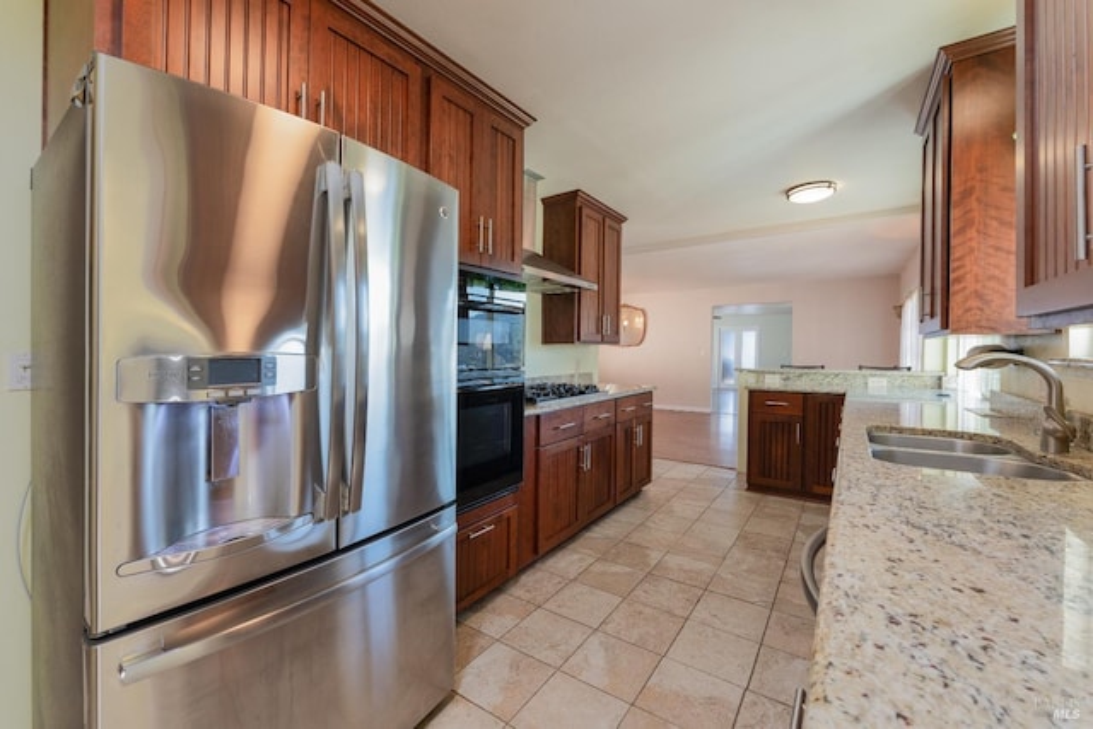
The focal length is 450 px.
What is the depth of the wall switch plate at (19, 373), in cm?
127.1
